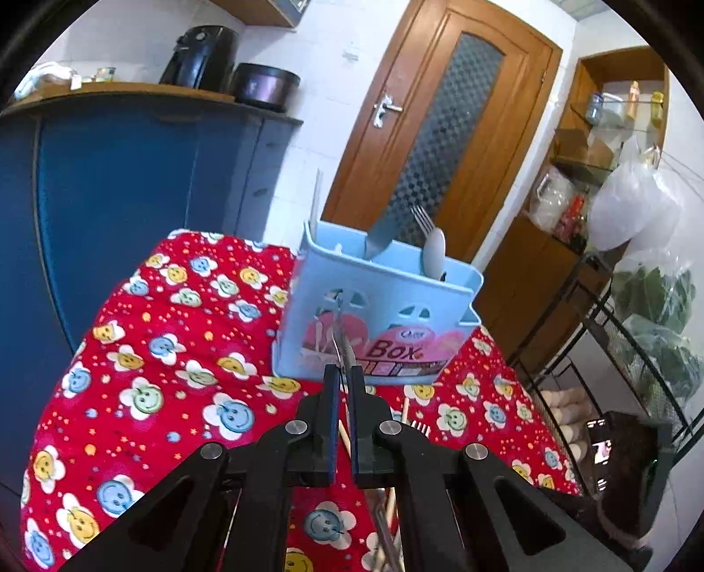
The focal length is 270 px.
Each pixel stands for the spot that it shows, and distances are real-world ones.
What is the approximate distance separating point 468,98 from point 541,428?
141.4 cm

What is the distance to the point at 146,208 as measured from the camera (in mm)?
486

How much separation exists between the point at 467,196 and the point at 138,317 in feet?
4.752

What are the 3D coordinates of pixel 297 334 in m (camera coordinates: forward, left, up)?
(0.218, 0.044, -0.039)

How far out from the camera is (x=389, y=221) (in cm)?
23.7

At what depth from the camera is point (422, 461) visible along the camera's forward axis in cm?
6.1

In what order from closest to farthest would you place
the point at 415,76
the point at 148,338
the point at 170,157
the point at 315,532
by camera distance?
the point at 315,532 < the point at 148,338 < the point at 170,157 < the point at 415,76

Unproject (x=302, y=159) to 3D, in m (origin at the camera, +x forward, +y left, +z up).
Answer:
(1.310, 0.255, 0.659)

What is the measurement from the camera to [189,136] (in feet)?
1.712

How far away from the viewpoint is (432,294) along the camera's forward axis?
0.212 metres

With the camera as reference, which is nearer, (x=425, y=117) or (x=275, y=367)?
(x=275, y=367)

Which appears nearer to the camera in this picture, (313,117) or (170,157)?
(170,157)

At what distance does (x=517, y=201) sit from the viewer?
122.7 centimetres

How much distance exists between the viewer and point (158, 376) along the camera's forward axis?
0.180 meters

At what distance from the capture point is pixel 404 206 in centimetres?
137.0

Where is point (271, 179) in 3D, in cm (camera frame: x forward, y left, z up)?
(124.9, 39.6, 53.4)

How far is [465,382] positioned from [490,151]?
1304 mm

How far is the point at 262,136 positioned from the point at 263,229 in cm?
62.1

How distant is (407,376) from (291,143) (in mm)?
1353

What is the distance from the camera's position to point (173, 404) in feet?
0.537

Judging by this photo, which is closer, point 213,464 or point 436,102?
point 213,464

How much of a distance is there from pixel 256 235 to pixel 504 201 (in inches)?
53.52

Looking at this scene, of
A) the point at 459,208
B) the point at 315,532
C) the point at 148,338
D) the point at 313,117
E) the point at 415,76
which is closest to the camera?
the point at 315,532
